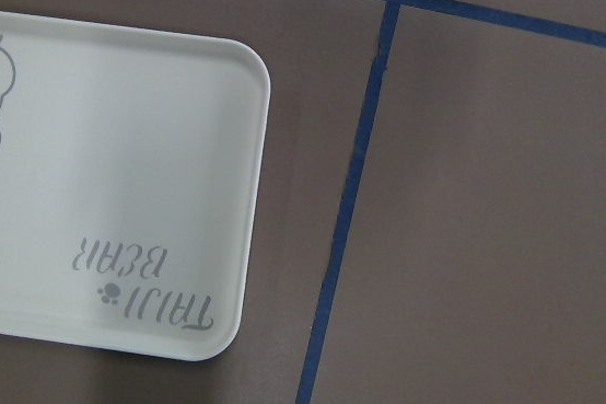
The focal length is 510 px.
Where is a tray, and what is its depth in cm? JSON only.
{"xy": [94, 149], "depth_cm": 36.1}
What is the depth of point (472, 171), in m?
0.355
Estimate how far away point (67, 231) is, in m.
0.362
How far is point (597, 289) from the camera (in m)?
0.355
